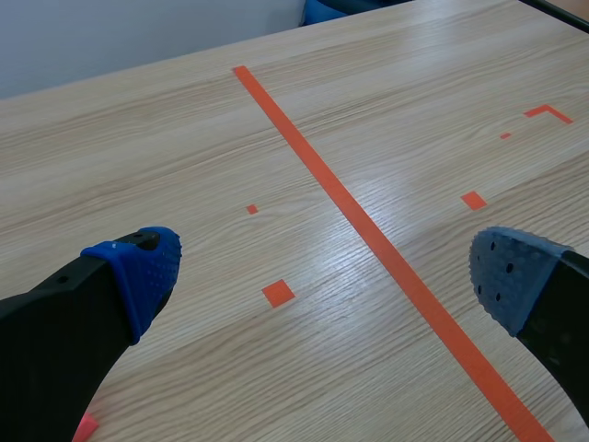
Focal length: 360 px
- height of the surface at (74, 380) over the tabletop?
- 0.190 metres
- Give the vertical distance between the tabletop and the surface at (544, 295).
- 0.198 metres
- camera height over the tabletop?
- 0.269 metres
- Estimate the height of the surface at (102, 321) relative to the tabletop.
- 0.190 metres
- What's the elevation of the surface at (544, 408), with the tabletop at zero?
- 0.000 metres
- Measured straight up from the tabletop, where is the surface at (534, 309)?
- 0.193 metres
